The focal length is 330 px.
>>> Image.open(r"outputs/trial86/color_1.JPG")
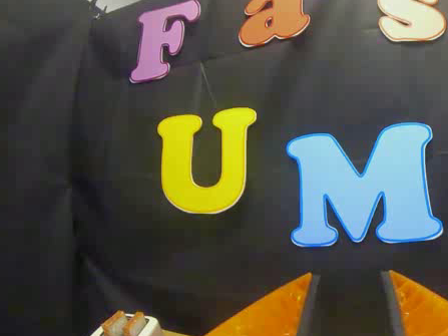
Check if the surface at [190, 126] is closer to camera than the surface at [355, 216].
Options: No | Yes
No
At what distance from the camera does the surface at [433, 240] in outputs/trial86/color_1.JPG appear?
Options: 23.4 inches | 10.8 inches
23.4 inches
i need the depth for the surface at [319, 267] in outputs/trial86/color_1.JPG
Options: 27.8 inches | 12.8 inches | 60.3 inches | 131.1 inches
27.8 inches
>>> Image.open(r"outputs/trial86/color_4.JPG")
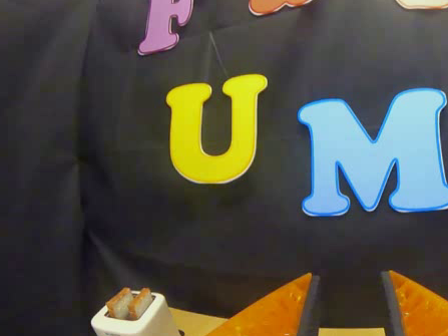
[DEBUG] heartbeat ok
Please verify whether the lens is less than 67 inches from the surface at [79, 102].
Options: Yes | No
Yes
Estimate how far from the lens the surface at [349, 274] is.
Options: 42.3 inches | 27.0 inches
27.0 inches
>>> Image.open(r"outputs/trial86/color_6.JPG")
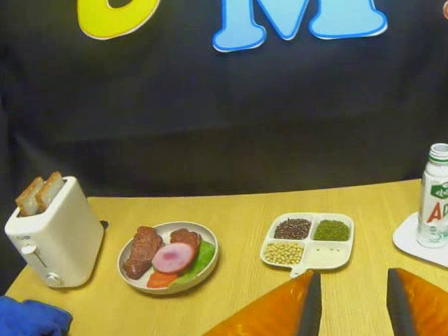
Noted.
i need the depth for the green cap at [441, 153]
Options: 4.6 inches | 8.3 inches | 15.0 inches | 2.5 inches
15.0 inches
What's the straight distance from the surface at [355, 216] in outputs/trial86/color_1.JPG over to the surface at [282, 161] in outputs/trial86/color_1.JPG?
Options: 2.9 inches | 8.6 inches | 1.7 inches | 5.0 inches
8.6 inches
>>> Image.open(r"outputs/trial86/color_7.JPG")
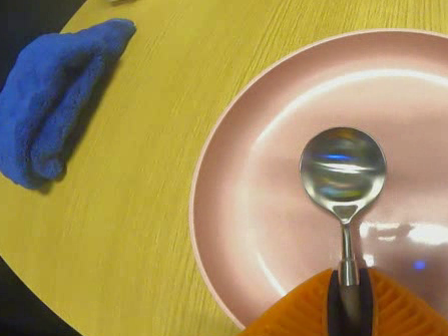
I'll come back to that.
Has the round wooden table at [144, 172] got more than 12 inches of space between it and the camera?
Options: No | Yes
No
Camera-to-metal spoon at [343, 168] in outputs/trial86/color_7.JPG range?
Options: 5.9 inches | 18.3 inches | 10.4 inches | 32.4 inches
5.9 inches
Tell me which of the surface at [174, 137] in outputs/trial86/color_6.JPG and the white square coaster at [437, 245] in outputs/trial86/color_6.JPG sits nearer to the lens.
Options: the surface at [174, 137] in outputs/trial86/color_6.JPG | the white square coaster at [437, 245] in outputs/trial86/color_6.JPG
the white square coaster at [437, 245] in outputs/trial86/color_6.JPG
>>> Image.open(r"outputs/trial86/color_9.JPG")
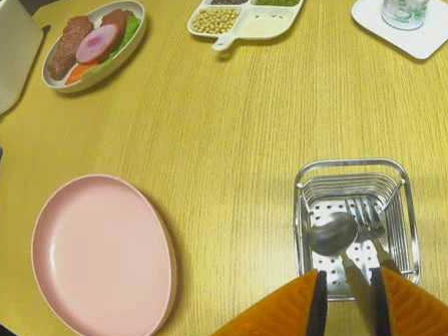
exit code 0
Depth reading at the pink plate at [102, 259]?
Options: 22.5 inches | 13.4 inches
13.4 inches
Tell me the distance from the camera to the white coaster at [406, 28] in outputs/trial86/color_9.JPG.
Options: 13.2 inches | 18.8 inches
13.2 inches
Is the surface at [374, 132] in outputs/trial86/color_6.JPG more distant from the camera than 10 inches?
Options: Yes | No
Yes
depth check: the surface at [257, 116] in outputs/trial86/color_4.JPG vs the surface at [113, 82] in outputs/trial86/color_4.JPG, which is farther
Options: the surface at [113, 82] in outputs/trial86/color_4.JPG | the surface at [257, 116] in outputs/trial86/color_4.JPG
the surface at [113, 82] in outputs/trial86/color_4.JPG
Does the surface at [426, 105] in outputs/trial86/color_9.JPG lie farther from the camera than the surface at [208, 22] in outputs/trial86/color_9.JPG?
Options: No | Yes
No
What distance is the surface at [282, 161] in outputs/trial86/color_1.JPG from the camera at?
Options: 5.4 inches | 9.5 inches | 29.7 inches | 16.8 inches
29.7 inches
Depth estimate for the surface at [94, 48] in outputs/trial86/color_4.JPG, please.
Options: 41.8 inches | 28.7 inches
41.8 inches
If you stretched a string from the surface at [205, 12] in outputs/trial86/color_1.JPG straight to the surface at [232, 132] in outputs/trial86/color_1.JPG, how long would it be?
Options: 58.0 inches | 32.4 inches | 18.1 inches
18.1 inches
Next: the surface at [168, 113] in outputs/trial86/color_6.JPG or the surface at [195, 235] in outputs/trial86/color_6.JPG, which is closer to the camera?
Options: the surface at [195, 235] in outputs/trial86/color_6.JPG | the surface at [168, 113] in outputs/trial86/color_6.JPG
the surface at [195, 235] in outputs/trial86/color_6.JPG
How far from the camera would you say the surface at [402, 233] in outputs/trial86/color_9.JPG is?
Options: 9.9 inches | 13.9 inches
9.9 inches
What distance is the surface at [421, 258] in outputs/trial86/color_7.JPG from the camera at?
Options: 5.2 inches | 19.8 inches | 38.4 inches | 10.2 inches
5.2 inches
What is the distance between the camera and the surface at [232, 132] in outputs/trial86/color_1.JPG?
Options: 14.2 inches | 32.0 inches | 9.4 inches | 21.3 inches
32.0 inches
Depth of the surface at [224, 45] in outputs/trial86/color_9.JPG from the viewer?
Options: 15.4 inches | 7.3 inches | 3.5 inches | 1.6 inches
15.4 inches
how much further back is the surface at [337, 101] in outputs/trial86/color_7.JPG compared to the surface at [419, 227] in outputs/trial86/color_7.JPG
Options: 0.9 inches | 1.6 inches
1.6 inches
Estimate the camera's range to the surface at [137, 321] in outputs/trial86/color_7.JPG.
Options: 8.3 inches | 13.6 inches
8.3 inches
